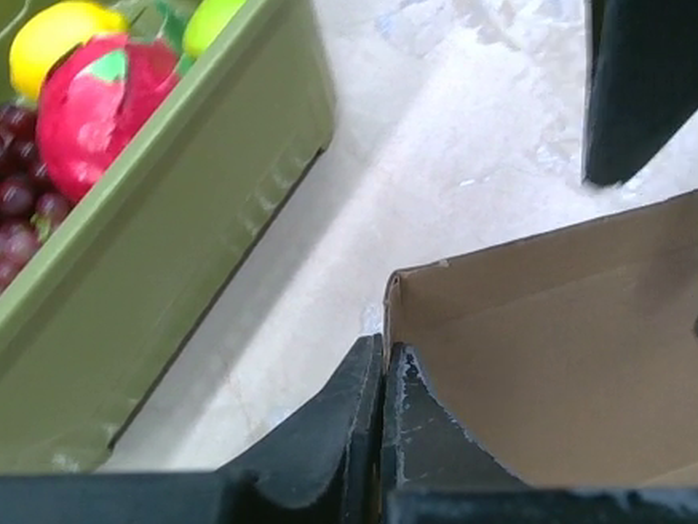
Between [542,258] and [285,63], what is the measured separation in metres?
0.229

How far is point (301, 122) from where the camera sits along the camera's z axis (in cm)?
38.4

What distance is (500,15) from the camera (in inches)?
18.38

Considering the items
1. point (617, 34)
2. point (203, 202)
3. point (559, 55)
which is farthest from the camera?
point (559, 55)

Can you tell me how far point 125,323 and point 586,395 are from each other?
0.231 m

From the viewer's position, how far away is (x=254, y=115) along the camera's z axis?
0.337m

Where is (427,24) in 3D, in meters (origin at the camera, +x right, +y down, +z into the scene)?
(0.061, -0.185, 0.477)

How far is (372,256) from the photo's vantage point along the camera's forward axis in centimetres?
41.0

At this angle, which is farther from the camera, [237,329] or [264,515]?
[237,329]

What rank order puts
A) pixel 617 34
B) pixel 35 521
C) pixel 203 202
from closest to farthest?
pixel 35 521
pixel 617 34
pixel 203 202

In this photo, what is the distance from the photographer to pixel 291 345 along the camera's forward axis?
15.64 inches

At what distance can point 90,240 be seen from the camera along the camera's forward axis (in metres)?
0.265

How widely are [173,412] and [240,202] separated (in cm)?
13.7

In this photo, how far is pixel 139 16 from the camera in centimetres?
48.4

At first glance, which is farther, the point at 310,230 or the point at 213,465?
the point at 310,230

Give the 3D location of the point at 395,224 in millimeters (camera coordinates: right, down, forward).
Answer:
(31, -25, 416)

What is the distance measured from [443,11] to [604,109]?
0.376 m

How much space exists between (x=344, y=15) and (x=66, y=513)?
0.509m

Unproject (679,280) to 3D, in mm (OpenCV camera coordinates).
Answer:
(96, 5, 171)

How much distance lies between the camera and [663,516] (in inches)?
1.21

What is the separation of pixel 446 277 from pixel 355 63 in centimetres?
36.6

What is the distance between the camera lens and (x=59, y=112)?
1.171ft
